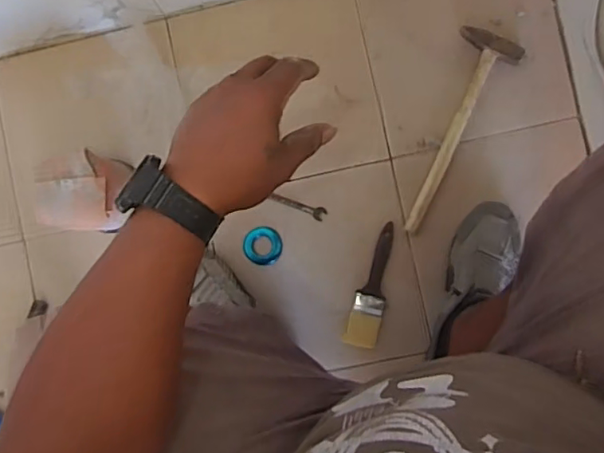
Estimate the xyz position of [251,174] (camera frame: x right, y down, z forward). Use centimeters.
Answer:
(-3.5, -3.6, 39.2)

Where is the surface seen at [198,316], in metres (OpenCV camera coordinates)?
(-0.096, 0.082, 0.517)

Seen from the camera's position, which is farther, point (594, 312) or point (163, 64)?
point (163, 64)

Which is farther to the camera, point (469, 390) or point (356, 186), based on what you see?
point (356, 186)

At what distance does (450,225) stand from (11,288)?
28.55 inches

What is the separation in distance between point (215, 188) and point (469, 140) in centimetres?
58.3

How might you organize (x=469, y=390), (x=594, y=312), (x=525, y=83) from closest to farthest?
1. (x=469, y=390)
2. (x=594, y=312)
3. (x=525, y=83)

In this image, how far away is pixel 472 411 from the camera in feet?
1.195

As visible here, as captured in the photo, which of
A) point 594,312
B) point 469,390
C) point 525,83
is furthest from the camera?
point 525,83

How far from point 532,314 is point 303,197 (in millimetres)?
426

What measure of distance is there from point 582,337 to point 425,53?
1.846 ft

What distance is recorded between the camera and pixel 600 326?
48.2cm

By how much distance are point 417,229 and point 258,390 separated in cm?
46.6

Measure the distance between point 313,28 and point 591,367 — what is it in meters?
0.653

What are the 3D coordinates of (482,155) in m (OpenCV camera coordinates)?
(0.277, -0.108, 0.864)

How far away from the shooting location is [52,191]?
73.7 centimetres

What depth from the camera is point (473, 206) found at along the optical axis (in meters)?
0.863

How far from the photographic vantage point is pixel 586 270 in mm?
496

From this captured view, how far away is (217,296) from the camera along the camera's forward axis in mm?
821

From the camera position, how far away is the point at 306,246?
0.883 m

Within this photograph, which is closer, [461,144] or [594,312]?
[594,312]

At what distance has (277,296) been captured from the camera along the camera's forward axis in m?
0.893

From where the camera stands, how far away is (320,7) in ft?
2.950
